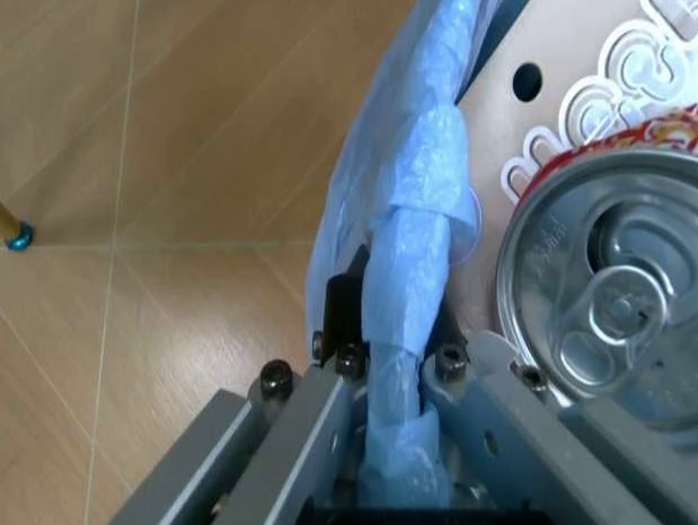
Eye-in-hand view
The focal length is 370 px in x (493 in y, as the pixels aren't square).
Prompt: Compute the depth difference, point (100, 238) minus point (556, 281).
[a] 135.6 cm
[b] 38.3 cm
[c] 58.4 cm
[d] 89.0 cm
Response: b

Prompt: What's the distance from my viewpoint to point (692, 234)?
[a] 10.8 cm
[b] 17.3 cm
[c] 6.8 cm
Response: a

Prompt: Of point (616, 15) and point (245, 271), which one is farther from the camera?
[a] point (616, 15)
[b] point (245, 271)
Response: b

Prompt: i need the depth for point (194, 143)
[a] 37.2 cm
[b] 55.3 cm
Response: b

